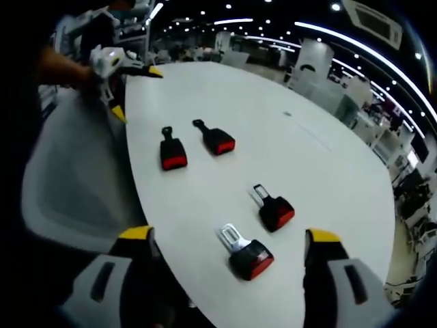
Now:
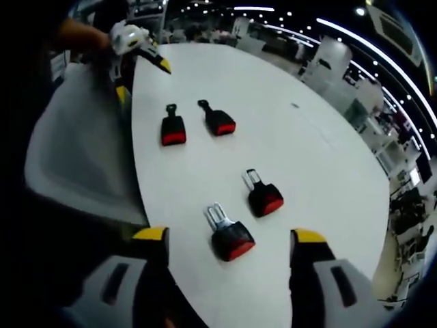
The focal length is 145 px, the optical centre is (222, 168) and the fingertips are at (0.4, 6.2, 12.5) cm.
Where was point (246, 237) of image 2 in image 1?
[264, 254]
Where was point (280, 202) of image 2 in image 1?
[292, 213]
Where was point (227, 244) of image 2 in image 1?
[247, 264]
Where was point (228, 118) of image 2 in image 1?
[226, 136]
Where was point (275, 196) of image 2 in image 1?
[286, 208]
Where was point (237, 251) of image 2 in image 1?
[258, 269]
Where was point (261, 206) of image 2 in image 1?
[274, 221]
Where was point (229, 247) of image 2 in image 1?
[249, 266]
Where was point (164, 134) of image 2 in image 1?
[163, 159]
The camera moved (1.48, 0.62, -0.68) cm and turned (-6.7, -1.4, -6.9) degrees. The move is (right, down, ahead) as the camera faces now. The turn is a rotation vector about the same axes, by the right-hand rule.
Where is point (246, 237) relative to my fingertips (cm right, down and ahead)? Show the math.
In image 1: (264, 254)
Lens distortion: too large to triangulate
Depth by eye: about 17.9 cm
Right of the camera: about 3.2 cm
Down from the camera: about 9.4 cm
From the fingertips = (right, down, depth) - fingertips = (3.2, 9.4, 17.9) - (0.4, 6.2, 12.5) = (2.8, 3.2, 5.4) cm
Between the fingers? no
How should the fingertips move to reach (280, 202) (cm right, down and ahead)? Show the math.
In image 1: (292, 213)
Lens distortion: too large to triangulate
Depth by eye: about 22.6 cm
Right of the camera: about 9.8 cm
Down from the camera: about 5.8 cm
From the fingertips = (right, down, depth) - fingertips = (9.8, 5.8, 22.6) - (0.4, 6.2, 12.5) = (9.4, -0.4, 10.1) cm
Between the fingers? no
